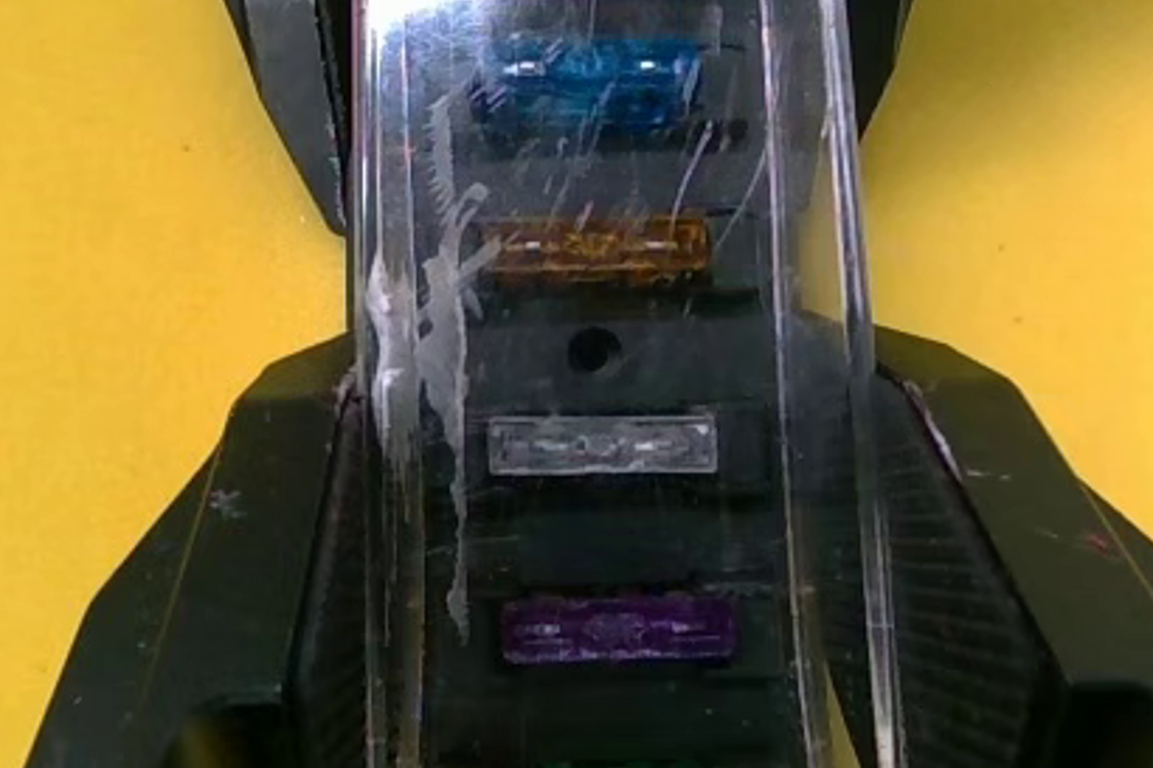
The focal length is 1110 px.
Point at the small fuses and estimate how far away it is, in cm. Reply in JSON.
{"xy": [603, 448], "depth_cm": 8.5}
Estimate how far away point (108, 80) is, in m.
0.135
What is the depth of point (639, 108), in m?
0.090
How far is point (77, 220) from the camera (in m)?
0.132
